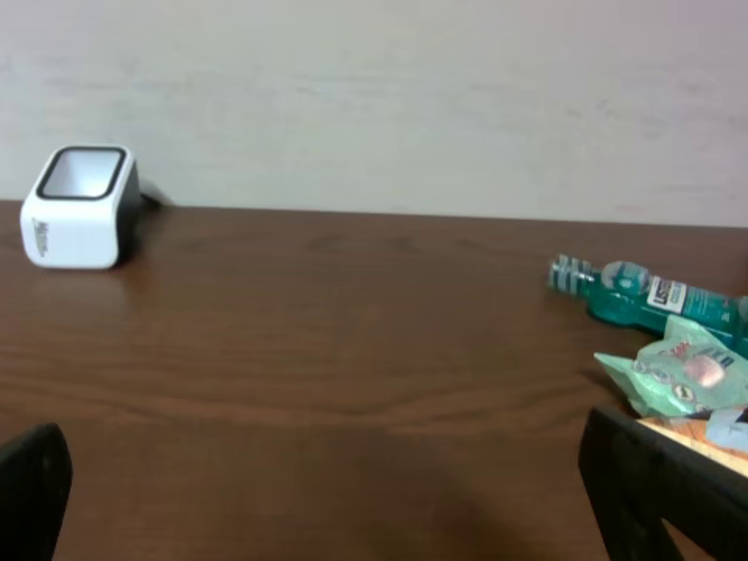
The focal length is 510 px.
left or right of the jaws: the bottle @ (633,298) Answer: Right
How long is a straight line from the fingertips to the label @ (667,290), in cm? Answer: 43.3 cm
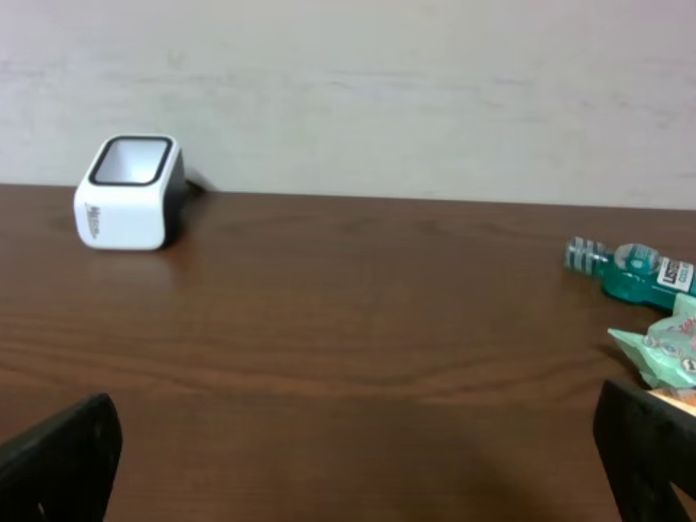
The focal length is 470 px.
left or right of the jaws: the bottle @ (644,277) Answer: Right
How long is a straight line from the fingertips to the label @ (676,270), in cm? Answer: 43.3 cm
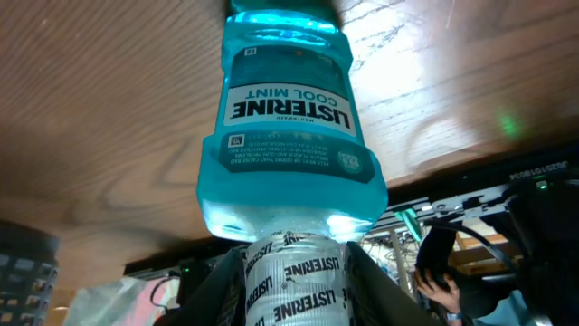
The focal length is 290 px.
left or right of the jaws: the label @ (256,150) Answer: Left
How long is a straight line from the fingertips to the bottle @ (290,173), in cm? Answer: 3.2 cm
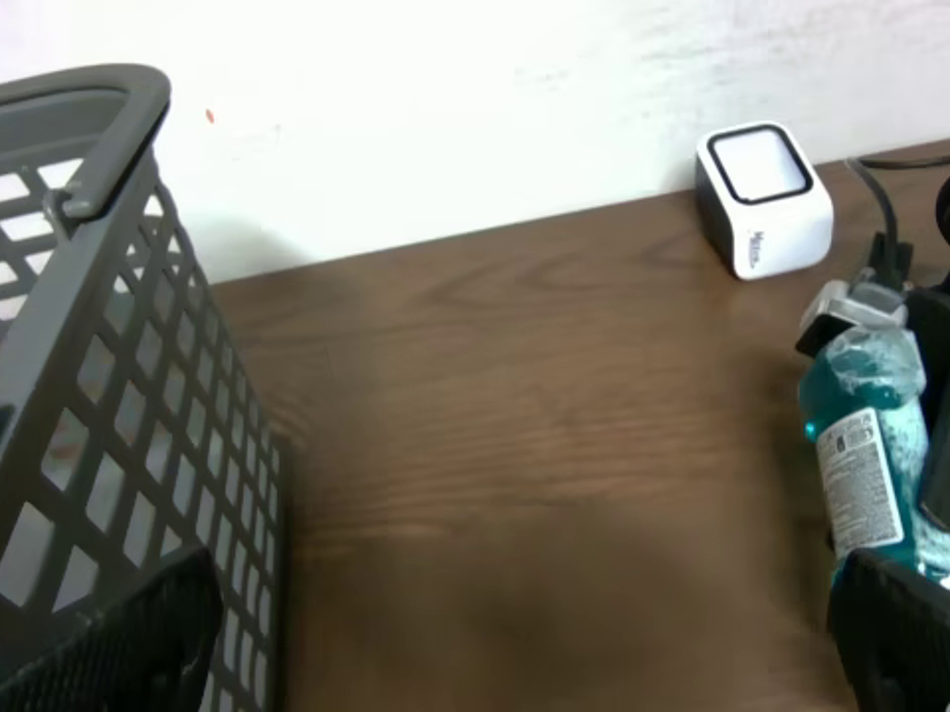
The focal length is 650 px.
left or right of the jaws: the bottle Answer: Right
